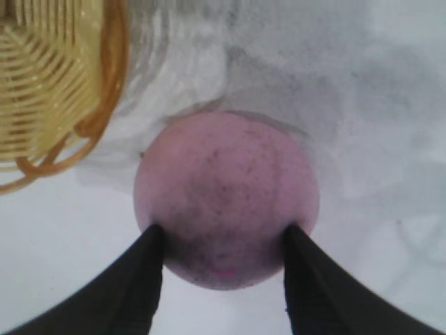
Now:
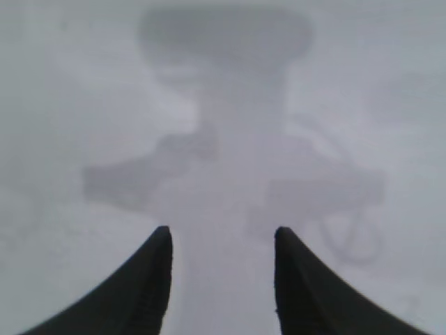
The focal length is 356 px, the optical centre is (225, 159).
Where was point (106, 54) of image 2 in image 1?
out of view
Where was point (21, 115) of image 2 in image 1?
out of view
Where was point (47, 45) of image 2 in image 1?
out of view
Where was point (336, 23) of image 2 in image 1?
out of view
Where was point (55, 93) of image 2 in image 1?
out of view
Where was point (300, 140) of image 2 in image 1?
out of view
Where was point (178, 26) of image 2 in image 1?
out of view
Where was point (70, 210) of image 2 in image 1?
[416, 68]
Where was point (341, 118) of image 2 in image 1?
out of view
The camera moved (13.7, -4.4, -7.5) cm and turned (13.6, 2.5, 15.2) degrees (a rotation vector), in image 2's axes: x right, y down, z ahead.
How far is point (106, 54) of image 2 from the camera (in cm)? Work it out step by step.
In image 1: out of view, so can't triangulate
Depth by eye ≈ 18.4 cm
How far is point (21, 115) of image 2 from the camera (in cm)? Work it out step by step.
In image 1: out of view, so can't triangulate
Depth by eye ≈ 19.0 cm
